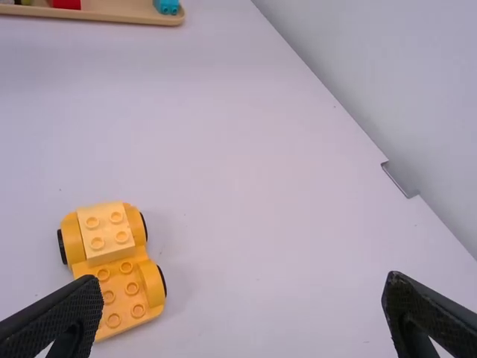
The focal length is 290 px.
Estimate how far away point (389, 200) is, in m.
0.399
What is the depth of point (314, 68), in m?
0.564
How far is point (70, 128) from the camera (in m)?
0.288
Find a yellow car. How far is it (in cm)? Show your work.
Position in the image: (112, 268)
Edge pixels: (90, 207), (138, 325)
Span in pixels = √((138 − 90)² + (325 − 207)²) = 127 px
Physical span ≈ 8.9 cm
Depth = focal length × physical span / span in pixels = 290 × 8.9 / 127 = 20.3 cm
